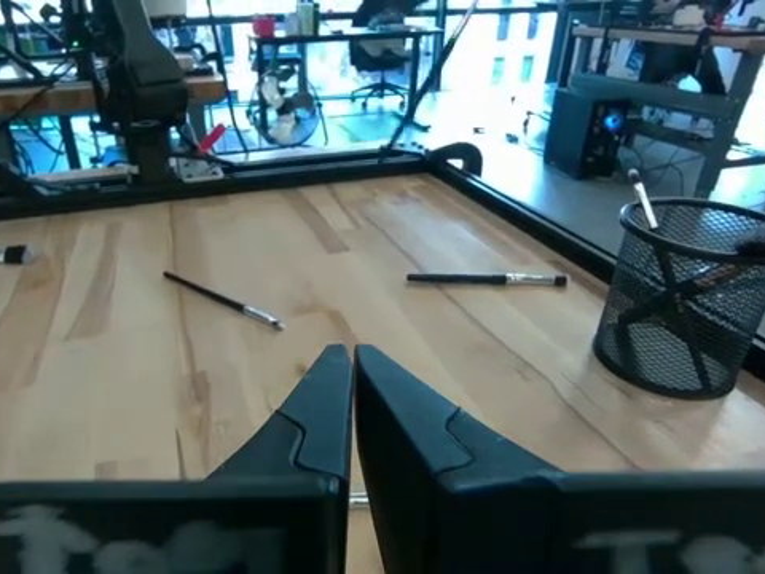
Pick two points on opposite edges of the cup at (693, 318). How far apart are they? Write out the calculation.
True size ≈ 12.4 cm
Endpoints: (677, 397), (718, 203)
Size in pixels = √((718 − 677)² + (397 − 203)²) = 198 px
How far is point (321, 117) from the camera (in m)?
3.88
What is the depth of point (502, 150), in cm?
371.8
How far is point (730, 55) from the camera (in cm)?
270.5
